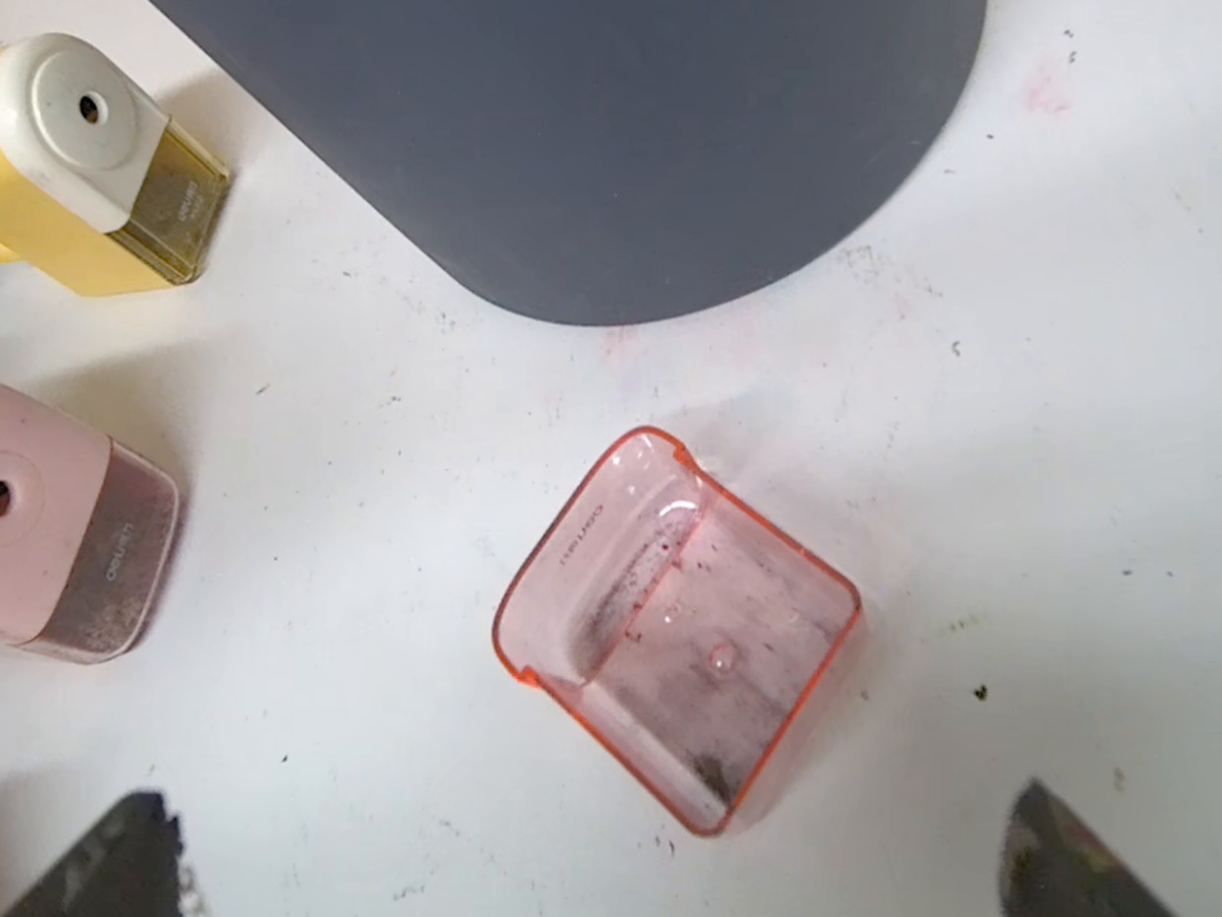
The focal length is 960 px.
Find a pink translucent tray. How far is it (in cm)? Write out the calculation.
Location: (673, 621)
Endpoints: (552, 526), (790, 722)
Size in pixels = √((790 - 552)² + (722 - 526)²) = 308 px
True size ≈ 7.0 cm
Depth = focal length · true size / size in pixels = 960 · 7.0 / 308 = 21.8 cm
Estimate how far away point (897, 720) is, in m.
0.19
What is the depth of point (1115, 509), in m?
0.19
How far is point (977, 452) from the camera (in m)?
0.21
